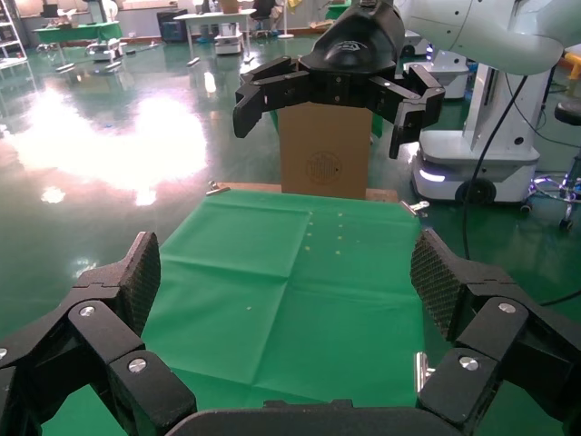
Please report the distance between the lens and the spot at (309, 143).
Depth: 160.7 cm.
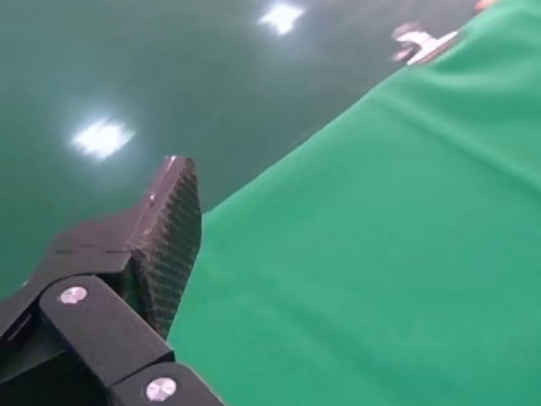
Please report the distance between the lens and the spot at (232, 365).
Depth: 53.4 cm.
